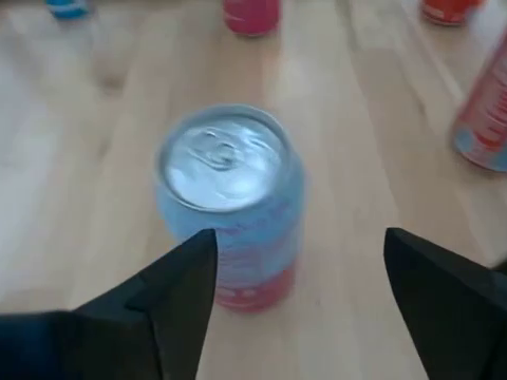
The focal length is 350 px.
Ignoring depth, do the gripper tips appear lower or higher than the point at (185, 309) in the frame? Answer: The gripper tips are higher in the frame.
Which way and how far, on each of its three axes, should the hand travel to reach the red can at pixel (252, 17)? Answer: Roughly 0.9 inches left, 3.9 inches up and 12.1 inches forward.
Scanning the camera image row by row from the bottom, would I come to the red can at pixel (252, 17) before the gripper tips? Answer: No.
